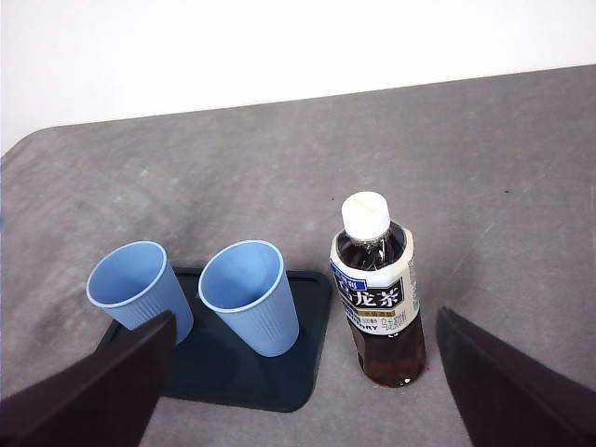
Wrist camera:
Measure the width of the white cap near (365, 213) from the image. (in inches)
1.2in
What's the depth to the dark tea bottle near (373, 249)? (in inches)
11.0in
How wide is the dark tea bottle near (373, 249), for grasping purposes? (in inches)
2.1in
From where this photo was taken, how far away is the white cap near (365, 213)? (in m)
0.269m
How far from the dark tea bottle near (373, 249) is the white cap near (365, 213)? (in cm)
2.7cm
